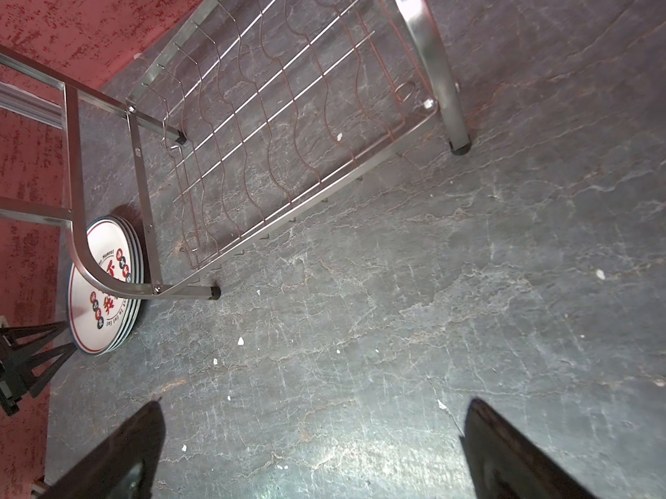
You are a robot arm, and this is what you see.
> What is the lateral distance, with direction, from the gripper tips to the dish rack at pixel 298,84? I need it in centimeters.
1.6 cm left.
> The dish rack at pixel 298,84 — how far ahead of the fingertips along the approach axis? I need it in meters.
0.335 m.
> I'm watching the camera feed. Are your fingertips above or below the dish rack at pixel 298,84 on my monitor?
Below.
